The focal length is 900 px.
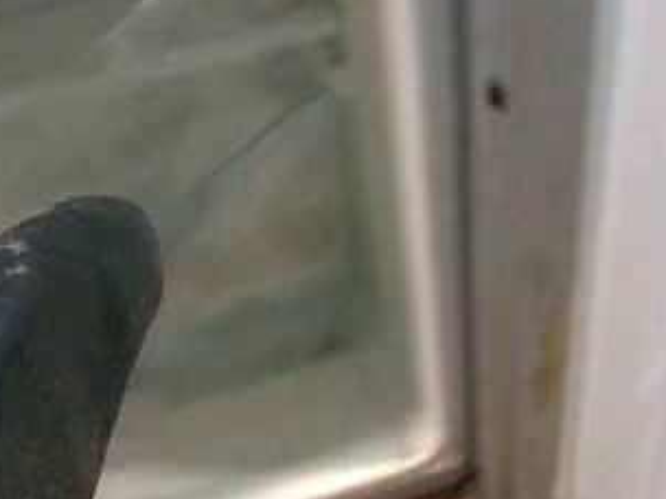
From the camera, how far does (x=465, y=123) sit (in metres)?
0.301

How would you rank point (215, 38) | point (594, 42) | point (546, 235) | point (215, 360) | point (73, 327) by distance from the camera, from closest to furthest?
point (73, 327) → point (594, 42) → point (546, 235) → point (215, 38) → point (215, 360)

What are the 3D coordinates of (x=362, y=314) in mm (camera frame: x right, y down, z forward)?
(17, 36, 510)

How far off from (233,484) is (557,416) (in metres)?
0.187

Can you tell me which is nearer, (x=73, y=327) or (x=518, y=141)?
(x=73, y=327)

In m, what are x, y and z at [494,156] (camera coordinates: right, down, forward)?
(0.054, -0.032, 0.297)

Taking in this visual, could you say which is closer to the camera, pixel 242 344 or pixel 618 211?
pixel 618 211

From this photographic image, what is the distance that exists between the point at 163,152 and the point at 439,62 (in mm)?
157

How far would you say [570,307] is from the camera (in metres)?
0.320

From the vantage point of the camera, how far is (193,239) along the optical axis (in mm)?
448

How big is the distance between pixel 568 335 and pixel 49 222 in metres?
0.274

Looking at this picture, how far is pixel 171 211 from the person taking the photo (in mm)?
432

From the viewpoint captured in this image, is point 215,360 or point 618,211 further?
point 215,360

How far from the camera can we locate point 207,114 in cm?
40.0

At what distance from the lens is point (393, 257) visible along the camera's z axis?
417 mm

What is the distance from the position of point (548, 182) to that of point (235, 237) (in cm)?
20.3

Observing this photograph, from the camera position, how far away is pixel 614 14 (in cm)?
23.0

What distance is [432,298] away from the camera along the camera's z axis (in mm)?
392

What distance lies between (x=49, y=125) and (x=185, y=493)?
0.208 metres

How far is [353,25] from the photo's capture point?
0.354m

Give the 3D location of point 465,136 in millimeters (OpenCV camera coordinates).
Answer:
(46, -39, 306)

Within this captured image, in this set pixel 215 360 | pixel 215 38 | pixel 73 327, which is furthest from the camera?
pixel 215 360

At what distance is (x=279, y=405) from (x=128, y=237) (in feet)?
1.383
